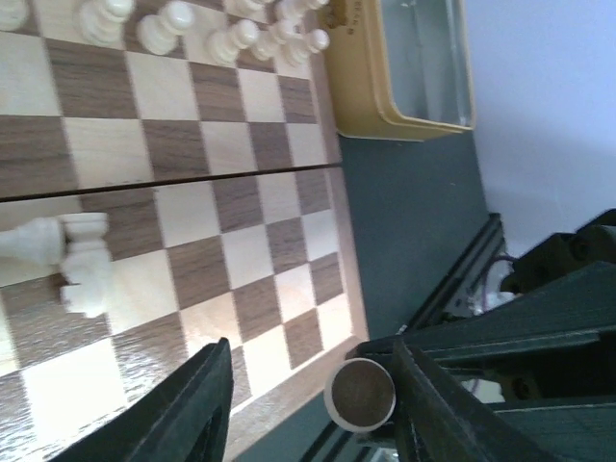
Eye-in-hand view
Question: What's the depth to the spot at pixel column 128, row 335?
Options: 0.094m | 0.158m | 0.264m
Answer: 0.158m

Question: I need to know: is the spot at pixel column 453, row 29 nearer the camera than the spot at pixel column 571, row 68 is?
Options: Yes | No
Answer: Yes

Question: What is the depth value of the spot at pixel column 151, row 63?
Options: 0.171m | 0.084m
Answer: 0.171m

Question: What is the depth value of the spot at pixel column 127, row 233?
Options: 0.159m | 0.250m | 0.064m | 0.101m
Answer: 0.159m

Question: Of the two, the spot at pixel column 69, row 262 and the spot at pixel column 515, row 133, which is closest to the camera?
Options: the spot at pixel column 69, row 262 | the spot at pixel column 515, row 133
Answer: the spot at pixel column 69, row 262

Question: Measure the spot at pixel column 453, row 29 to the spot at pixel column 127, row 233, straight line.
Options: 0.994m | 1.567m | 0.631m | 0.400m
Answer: 0.400m

